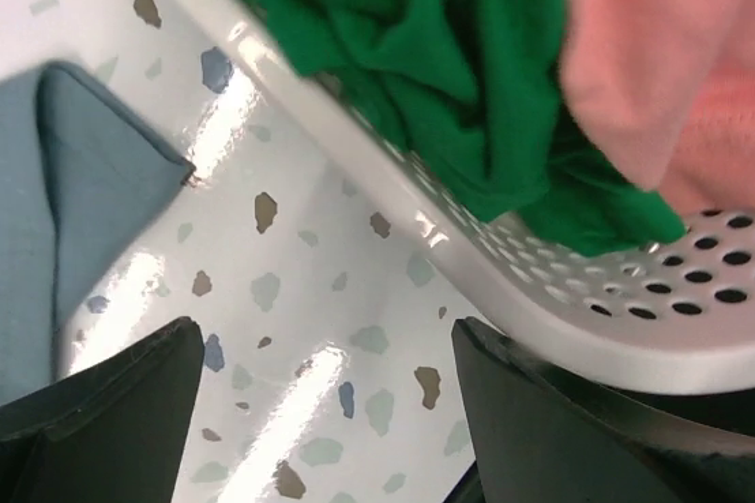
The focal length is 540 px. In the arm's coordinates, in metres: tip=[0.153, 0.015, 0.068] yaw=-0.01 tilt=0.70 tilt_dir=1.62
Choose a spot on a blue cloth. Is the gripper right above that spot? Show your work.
Blue cloth: at (19, 190)
Where the gripper would land: (336, 285)
Offset right in the image ≈ -0.120 m
Offset up in the image ≈ 0.036 m
Image right, in the arm's axes = (cos(yaw), sin(yaw)) = (cos(-0.01), sin(-0.01)) = (1.000, -0.010)
Image up, in the arm's axes = (-sin(yaw), cos(yaw)) = (0.010, 1.000)
Move = offset right × image right + offset up × image up = -0.120 × (1.000, -0.010) + 0.036 × (0.010, 1.000) = (-0.120, 0.037) m
Target = tip + move = (0.153, 0.015) + (-0.120, 0.037) = (0.033, 0.052) m
Distance to move = √((-0.120)² + 0.037²) = 0.126 m
Lined up (within 0.02 m)? 0.126 ≥ 0.02, so no
